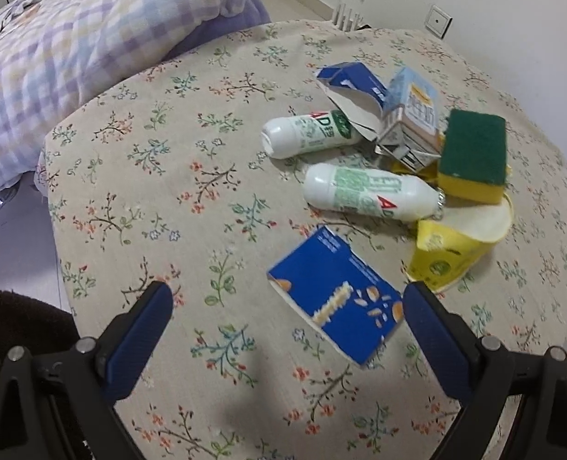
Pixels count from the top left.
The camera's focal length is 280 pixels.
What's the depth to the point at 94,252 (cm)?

About 21.5cm.

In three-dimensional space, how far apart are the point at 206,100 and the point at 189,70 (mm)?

About 60mm.

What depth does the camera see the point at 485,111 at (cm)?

About 34.7cm.

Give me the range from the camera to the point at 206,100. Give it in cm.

About 29.2cm.

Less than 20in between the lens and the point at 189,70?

Yes.

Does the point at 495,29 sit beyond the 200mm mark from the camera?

Yes.

